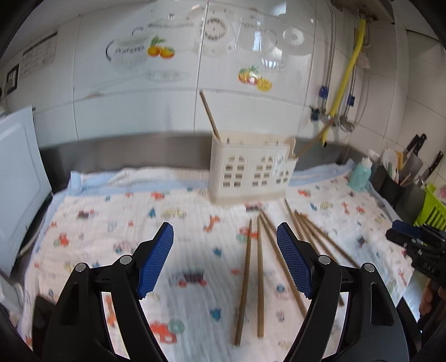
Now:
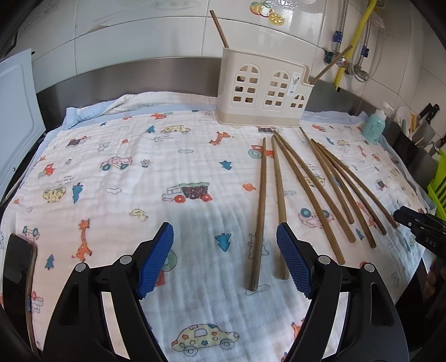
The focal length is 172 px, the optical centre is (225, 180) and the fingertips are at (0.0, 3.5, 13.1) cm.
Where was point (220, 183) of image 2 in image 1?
[213, 269]
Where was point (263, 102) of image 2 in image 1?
[250, 184]
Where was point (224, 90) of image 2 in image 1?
[214, 177]
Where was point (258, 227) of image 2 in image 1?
[241, 302]
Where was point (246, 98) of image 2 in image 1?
[235, 183]
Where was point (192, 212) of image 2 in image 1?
[192, 293]
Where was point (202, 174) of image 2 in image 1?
[198, 261]
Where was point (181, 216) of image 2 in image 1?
[184, 296]
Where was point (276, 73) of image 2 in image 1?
[261, 159]
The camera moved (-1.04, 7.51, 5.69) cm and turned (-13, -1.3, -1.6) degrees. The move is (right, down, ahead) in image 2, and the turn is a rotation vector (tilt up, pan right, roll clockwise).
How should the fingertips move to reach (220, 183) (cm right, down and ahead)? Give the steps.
In image 1: (213, 269)
Lens distortion: too large to triangulate
Depth by eye ≈ 20.4 cm
Right of the camera = (x - centre x) * depth / focal length = (220 - 225) * 20.4 / 172 = -0.6 cm
Down from the camera = (y - centre y) * depth / focal length = (183 - 180) * 20.4 / 172 = 0.4 cm
Offset = (right, down, depth) - fingertips = (-0.6, 0.4, 20.4) - (0.0, 3.5, 13.1) = (-0.6, -3.1, 7.3) cm
Would the fingertips close on that exact spot? no
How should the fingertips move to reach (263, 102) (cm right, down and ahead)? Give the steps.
In image 1: (250, 184)
Lens distortion: too large to triangulate
Depth by eye ≈ 29.2 cm
Right of the camera ≈ 7.2 cm
Down from the camera ≈ -14.4 cm
Offset = (right, down, depth) - fingertips = (7.2, -14.4, 29.2) - (0.0, 3.5, 13.1) = (7.2, -17.9, 16.1) cm
Would the fingertips close on that exact spot? no
